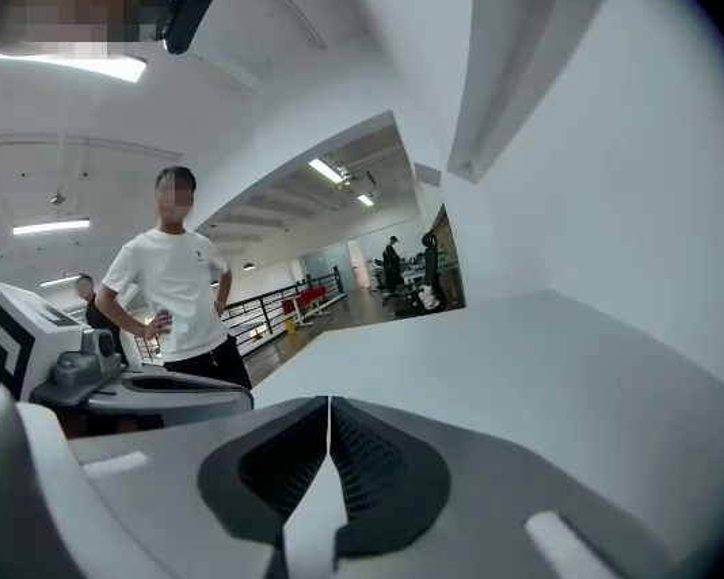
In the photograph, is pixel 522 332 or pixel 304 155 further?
pixel 304 155

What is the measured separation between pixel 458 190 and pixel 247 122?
2143 mm

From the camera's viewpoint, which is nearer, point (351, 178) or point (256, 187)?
point (256, 187)

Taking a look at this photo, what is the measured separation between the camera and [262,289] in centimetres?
446.4

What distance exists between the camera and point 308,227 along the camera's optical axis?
15.656 ft

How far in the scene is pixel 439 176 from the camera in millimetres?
1344

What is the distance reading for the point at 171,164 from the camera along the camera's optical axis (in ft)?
6.482

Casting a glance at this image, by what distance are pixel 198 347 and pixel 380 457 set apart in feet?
3.573

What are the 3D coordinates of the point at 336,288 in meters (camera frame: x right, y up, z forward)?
(-0.567, 0.033, 4.649)

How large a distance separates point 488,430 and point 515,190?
32.13 inches

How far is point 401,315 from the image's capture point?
2284 mm

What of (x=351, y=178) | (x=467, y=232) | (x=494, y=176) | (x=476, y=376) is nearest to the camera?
(x=476, y=376)

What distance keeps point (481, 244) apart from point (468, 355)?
40.77 inches

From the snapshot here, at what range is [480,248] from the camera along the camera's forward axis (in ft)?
4.237

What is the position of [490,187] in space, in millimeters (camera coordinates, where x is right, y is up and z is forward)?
(631, 497, 893)

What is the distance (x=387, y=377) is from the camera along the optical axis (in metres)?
0.480

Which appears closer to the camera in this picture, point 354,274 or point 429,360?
point 429,360

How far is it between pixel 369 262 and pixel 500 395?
451.0cm

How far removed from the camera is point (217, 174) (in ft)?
6.086

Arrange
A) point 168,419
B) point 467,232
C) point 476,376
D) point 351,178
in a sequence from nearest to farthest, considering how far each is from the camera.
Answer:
point 168,419 < point 476,376 < point 467,232 < point 351,178

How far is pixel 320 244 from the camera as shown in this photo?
476.0 centimetres

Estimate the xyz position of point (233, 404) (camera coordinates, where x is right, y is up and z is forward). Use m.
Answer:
(-0.073, -0.067, 0.095)

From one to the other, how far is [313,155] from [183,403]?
6.690 ft
